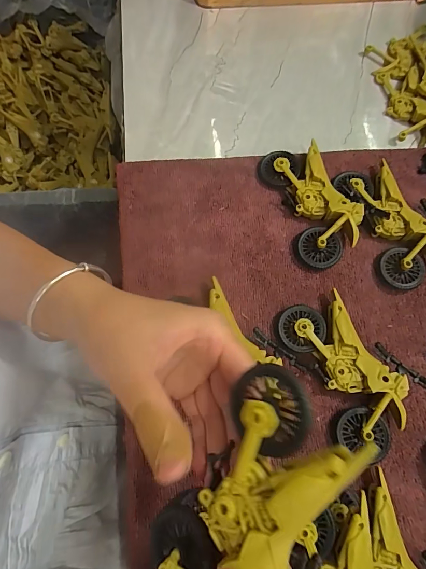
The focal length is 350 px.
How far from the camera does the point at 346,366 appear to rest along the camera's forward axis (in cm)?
25.4

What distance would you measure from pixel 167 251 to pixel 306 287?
0.395 feet

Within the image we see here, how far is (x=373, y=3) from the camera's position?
1.325ft

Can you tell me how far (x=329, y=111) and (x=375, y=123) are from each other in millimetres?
48

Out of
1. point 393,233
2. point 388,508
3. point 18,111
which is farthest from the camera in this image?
point 18,111

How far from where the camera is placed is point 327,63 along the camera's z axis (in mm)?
373

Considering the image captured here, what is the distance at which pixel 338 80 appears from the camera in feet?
1.210

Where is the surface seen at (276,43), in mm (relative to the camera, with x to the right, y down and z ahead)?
(70, -265, 378)

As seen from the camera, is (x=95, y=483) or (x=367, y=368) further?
(x=95, y=483)

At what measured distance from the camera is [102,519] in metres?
0.316

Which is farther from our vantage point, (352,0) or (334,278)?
(352,0)

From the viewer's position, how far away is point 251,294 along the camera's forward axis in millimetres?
285

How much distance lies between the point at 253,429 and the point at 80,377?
10.09 inches

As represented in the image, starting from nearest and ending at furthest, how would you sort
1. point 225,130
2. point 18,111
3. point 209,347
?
point 209,347 < point 225,130 < point 18,111

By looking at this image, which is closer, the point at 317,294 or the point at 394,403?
the point at 394,403

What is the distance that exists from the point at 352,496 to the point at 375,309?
137 mm

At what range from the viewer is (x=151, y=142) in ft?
1.101

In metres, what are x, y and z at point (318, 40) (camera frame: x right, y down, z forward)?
(0.116, -0.269, 0.378)

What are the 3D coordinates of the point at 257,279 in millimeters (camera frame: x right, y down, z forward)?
(37, -4, 289)

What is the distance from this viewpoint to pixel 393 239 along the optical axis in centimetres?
30.0

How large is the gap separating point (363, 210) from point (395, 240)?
0.042m

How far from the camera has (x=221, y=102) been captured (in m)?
0.353

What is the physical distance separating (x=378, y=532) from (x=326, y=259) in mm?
191
